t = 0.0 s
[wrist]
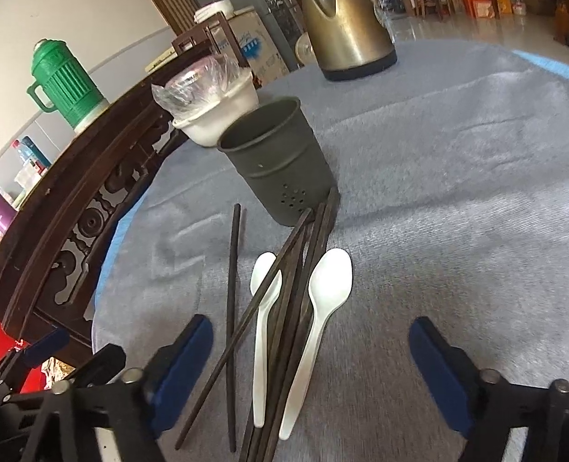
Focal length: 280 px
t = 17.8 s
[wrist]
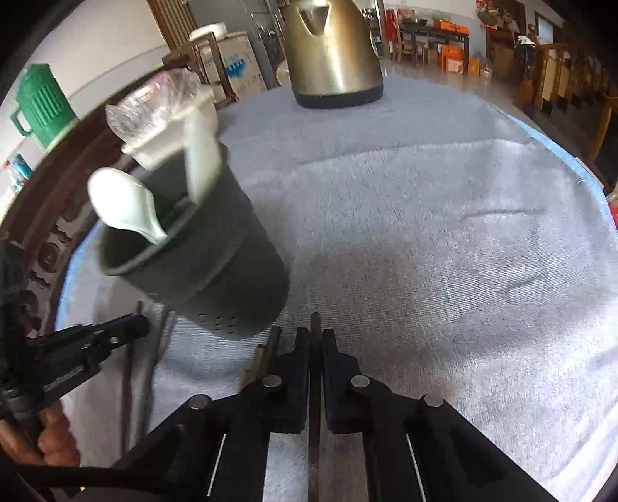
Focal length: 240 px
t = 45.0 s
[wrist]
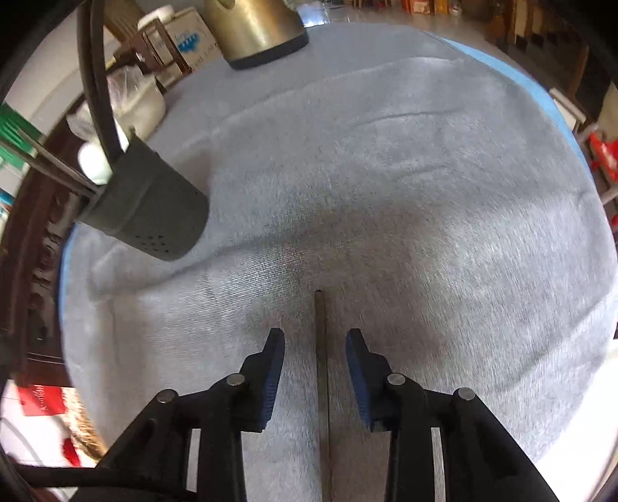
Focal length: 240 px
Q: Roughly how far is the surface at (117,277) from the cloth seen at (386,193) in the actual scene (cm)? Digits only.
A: 31.9
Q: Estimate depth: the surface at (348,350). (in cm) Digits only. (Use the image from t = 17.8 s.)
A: 13.5
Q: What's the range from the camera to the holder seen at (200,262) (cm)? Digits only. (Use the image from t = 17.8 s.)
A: 8.6
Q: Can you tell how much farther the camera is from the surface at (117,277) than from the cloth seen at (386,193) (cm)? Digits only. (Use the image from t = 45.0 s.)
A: 6.1
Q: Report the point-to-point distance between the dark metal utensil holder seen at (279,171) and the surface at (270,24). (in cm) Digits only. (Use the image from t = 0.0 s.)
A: 282.1
